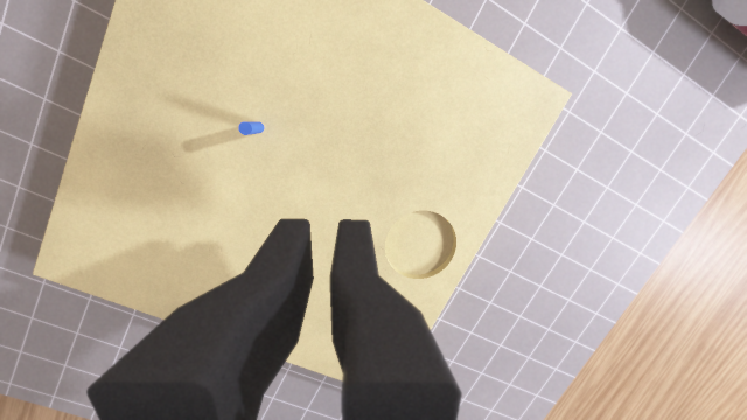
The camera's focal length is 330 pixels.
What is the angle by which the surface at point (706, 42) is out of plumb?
90°.

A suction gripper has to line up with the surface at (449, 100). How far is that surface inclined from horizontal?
0°.

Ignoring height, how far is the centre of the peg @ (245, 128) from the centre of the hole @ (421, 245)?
3in.

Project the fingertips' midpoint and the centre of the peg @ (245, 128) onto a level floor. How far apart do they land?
2in.

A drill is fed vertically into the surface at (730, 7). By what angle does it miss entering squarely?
77°.

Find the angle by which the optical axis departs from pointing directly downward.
16°.

